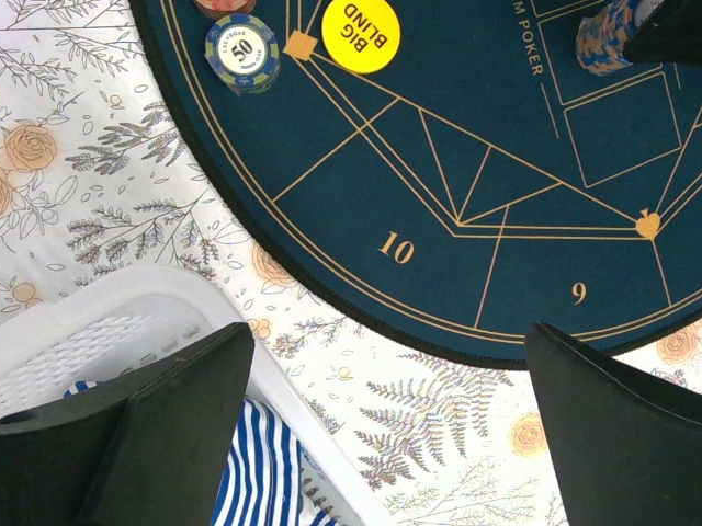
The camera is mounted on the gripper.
Input: From this vantage point, how far off is the point at (108,45) (m)?
Output: 0.299m
Input: i need the depth for the point at (635,357)
Use m.
Output: 0.361m
Input: How far is the point at (125,117) from me, looking through this camera (m)?
Output: 0.304m
Input: How far does the point at (23,143) lie from the point of view of this shot (m)?
Output: 0.300m
Input: Please tell me the depth of the point at (124,83) as seen from the camera. Use m.
Output: 0.302m
Input: Estimate the camera's range to the point at (369,393). Use m.
Output: 0.341m
Input: Distance of the point at (316,399) from the lens (m)?
Output: 0.338m
